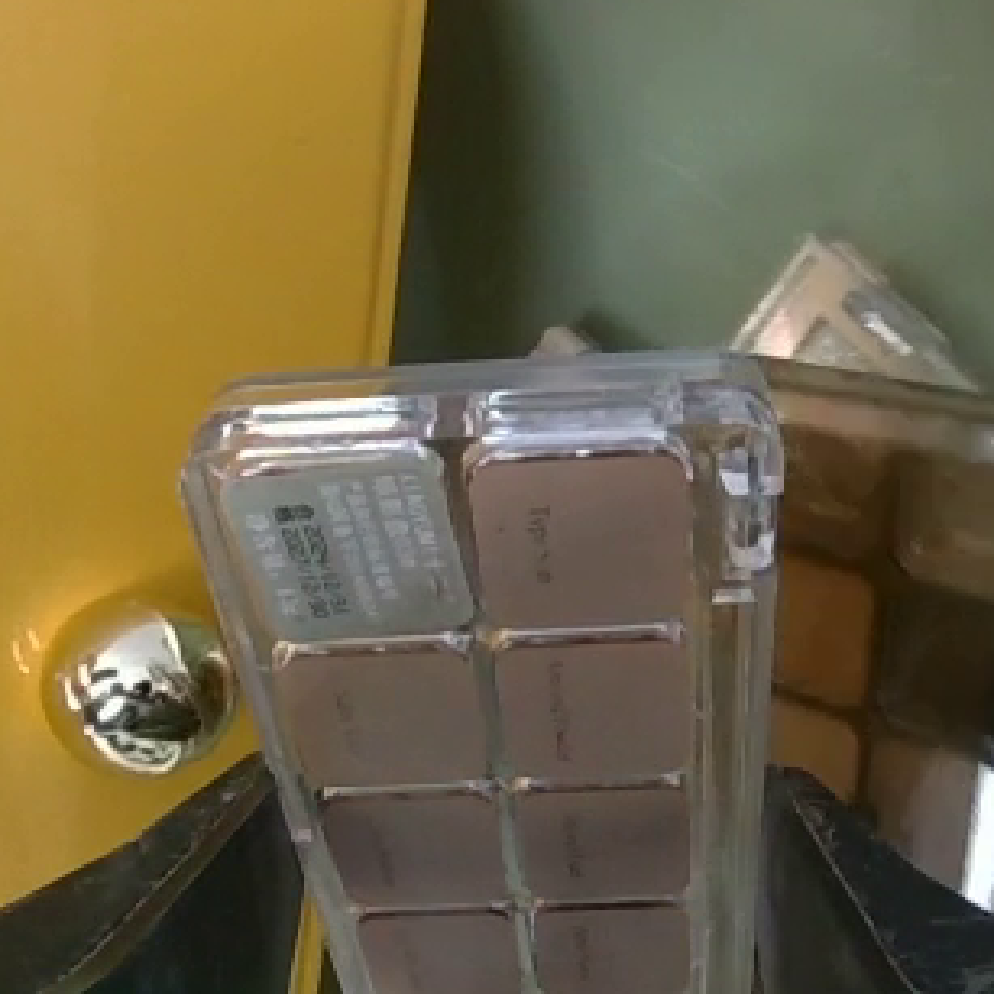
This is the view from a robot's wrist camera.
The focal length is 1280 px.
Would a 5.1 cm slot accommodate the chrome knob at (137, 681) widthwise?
yes
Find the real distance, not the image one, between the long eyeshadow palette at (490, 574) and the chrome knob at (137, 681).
6.0 cm
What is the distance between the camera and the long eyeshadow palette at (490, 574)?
11.1 cm
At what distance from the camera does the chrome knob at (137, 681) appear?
14.9 cm
